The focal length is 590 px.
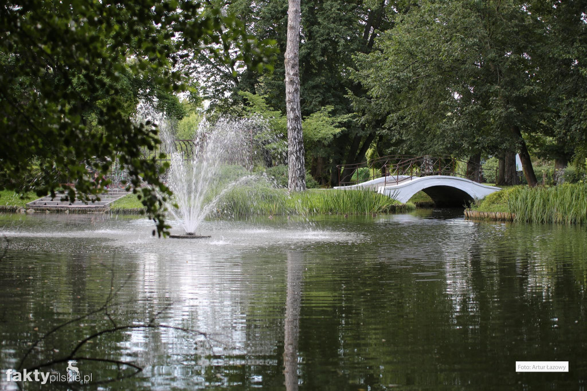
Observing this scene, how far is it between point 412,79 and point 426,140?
6.93m

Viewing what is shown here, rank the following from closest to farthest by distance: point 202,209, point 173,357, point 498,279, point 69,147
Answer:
point 69,147 → point 173,357 → point 498,279 → point 202,209

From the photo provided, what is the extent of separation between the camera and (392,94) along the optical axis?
28.9 m

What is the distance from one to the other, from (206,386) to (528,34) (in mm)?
25403

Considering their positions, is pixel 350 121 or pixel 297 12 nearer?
pixel 297 12

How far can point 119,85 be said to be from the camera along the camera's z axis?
25.4 meters

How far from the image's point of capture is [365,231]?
50.7 feet

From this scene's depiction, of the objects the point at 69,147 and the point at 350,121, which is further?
the point at 350,121

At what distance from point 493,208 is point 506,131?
4.61 metres

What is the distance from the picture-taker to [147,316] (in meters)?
5.66

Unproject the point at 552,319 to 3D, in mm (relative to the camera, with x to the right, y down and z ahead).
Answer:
(2507, 1194, 5695)

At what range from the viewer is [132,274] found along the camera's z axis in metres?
8.07

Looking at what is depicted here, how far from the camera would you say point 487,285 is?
7535 mm

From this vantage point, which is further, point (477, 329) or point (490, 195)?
point (490, 195)

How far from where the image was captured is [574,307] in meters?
6.21

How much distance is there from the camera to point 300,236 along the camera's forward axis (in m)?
13.8

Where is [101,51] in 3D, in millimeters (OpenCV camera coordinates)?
(-1350, -1012, 4137)

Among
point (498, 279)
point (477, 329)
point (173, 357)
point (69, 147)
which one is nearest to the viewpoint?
point (69, 147)

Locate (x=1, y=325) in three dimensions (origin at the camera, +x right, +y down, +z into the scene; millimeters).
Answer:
(-2590, 1156, 5227)

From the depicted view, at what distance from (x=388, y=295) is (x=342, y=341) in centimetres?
212

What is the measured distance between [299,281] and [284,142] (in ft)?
71.7

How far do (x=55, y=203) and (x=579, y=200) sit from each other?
2088 cm

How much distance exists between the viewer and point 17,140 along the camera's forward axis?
3355 mm
